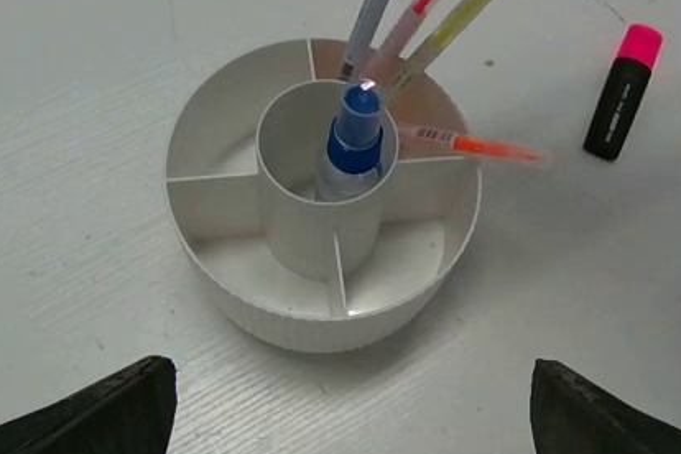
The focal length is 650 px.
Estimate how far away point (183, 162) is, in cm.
31.9
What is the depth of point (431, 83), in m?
0.320
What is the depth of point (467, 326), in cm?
38.5
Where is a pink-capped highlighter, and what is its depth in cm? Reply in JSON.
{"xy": [642, 43], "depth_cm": 44.3}
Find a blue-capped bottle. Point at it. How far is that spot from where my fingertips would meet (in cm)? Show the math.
Where the fingertips would meet: pixel (349, 373), depth ≈ 14.9 cm
Blue-capped bottle: pixel (349, 170), depth ≈ 27.0 cm
Forward = object depth − fingertip depth = 27.0 − 14.9 = 12.1 cm
Right of the fingertips ≈ -0.4 cm
Down from the fingertips ≈ -7.1 cm
Distance = √(forward² + right² + down²) = √(12.1² + (-0.4)² + (-7.1)²) = 14.0 cm
